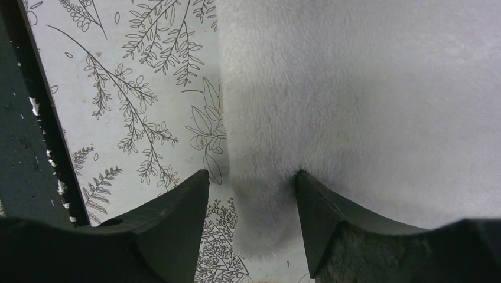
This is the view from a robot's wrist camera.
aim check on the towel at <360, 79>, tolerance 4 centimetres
No
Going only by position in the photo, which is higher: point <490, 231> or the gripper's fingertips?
The gripper's fingertips
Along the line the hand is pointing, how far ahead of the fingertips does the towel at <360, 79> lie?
22 millimetres
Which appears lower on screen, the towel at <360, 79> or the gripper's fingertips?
The gripper's fingertips
